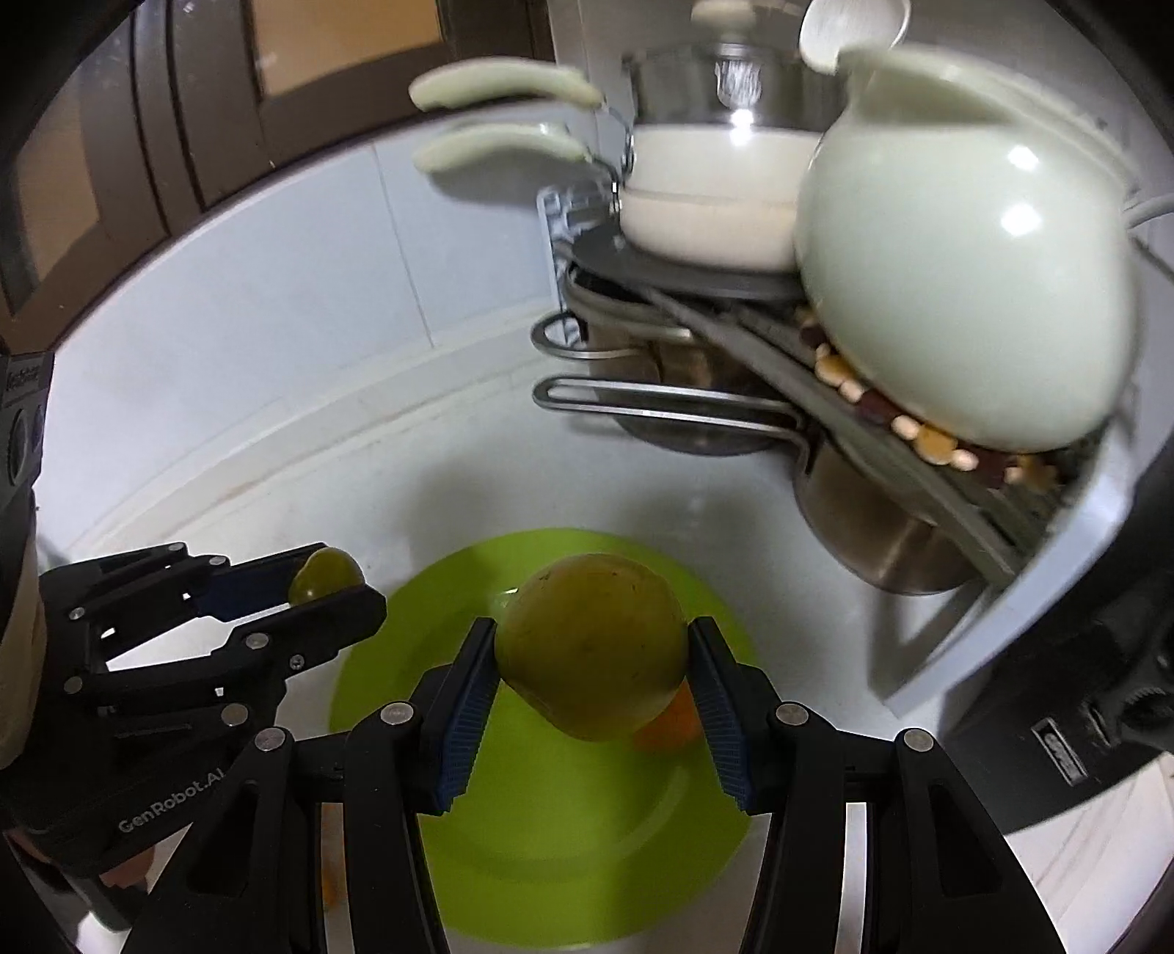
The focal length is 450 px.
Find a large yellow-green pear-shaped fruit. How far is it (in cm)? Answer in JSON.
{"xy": [593, 646], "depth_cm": 9.1}
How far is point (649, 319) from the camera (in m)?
0.238
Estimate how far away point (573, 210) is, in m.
0.309
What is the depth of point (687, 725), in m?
0.162
